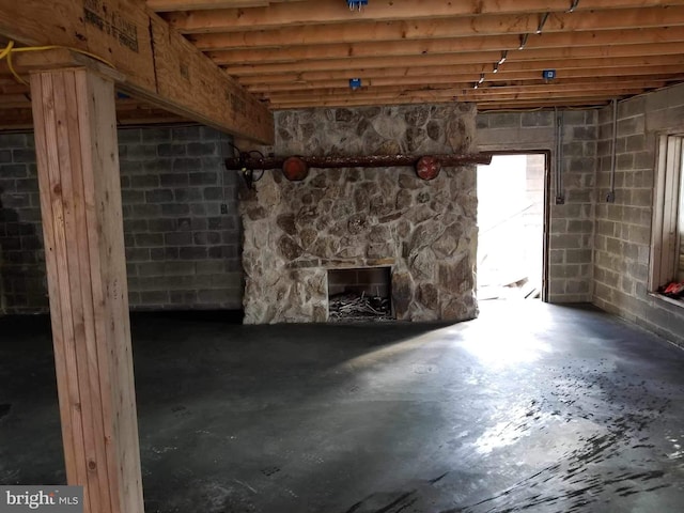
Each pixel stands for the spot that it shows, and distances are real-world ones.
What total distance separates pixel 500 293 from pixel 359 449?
15.4 feet

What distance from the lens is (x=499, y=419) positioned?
3.31m

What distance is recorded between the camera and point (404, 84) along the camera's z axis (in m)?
4.48

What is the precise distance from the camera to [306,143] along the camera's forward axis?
220 inches

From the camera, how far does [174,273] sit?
21.4 feet

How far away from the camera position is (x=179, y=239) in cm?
648

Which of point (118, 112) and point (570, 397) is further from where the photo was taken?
point (118, 112)

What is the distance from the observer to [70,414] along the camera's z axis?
1856 mm

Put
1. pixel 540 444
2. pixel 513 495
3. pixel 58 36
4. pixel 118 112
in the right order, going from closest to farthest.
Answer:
pixel 58 36, pixel 513 495, pixel 540 444, pixel 118 112

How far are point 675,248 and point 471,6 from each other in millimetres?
3717

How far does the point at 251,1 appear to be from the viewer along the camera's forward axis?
7.71 ft

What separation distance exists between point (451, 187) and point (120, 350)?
4.33m

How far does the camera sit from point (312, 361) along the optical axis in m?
4.49

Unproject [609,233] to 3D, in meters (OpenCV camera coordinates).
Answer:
(3.12, -0.27, 5.92)

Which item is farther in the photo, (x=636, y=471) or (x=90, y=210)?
(x=636, y=471)

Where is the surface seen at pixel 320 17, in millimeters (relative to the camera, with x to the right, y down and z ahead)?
(-116, -1267, 2693)

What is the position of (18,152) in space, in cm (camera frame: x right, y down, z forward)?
(-410, -132, 644)

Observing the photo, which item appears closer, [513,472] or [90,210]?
[90,210]

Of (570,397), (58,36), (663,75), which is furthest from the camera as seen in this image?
(663,75)

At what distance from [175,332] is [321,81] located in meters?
3.12

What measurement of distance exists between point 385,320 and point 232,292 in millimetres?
2078

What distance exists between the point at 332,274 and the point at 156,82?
13.6 feet

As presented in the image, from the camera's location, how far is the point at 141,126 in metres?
6.27
